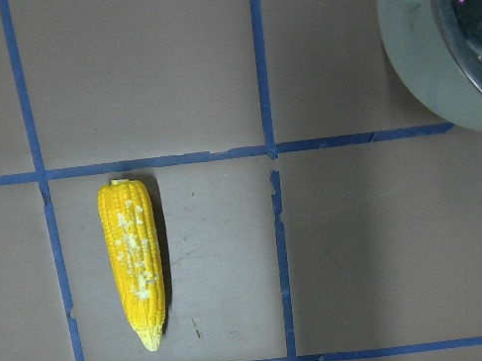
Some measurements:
### Along the viewing direction, how far away is the corn?
43.3 cm

### Can I get the width of the corn?
4.7 cm

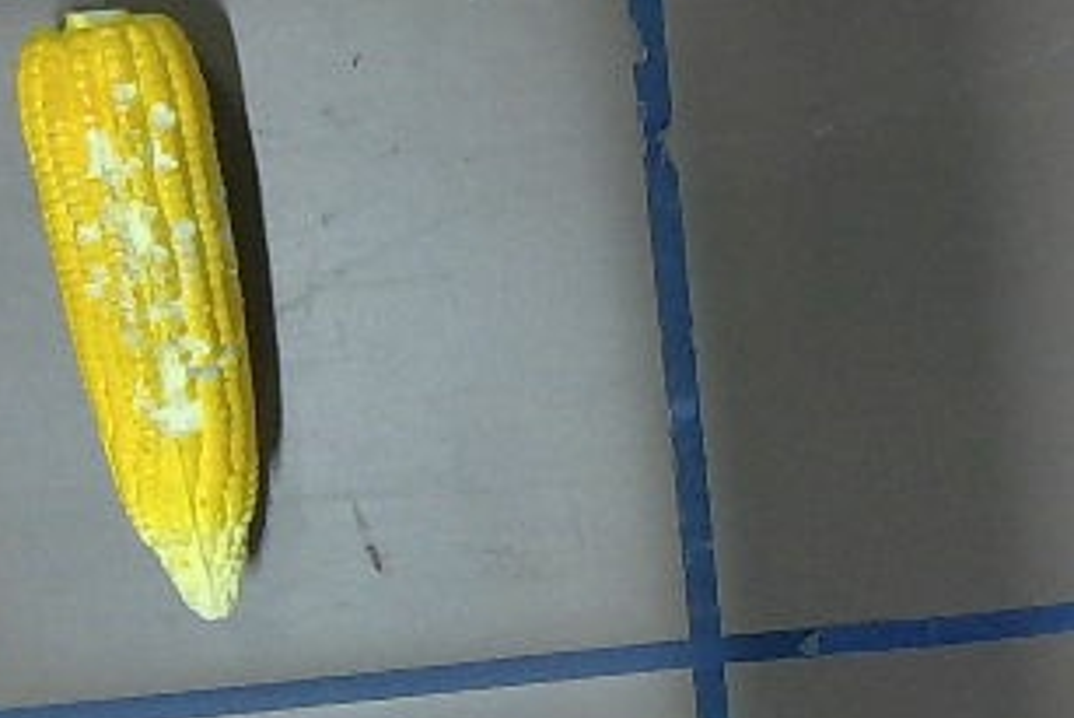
### Along the viewing direction, how far away is the corn?
43.2 cm

